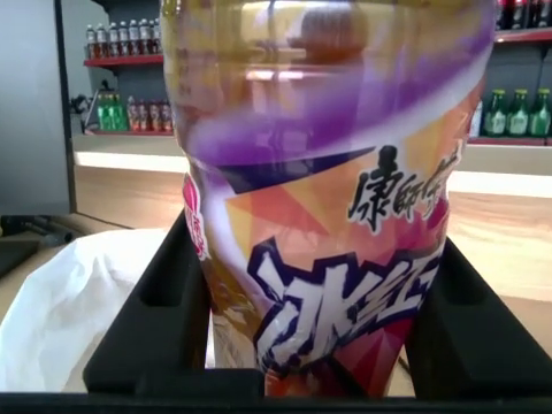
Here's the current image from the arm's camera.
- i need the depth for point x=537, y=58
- It's about 148 cm away.
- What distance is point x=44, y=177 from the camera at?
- Point x=44, y=177 sits about 51 cm away.
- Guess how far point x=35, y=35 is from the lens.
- The depth is 49 cm.
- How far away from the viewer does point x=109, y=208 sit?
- Close to 66 cm.
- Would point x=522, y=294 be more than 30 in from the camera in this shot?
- no
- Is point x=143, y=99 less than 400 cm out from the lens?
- yes
